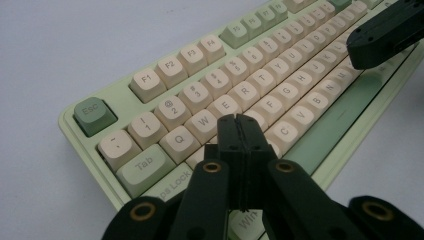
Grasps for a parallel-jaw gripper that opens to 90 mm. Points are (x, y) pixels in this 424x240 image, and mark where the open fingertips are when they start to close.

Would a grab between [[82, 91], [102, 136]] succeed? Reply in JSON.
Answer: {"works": false, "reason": "slips"}

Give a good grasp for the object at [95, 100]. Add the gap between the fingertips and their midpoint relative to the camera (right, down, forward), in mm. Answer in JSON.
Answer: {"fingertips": [[59, 131], [119, 96]], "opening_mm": 39, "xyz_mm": [-73, -5, 131]}

